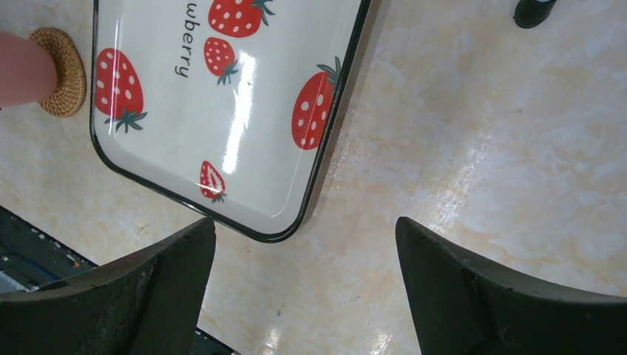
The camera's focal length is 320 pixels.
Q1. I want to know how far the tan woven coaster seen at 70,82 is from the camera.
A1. 36.3 cm

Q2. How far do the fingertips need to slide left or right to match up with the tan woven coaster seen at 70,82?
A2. 27.5 cm to the left

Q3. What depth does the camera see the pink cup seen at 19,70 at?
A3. 31.7 cm

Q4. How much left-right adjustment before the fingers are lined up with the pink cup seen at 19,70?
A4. 29.0 cm to the left

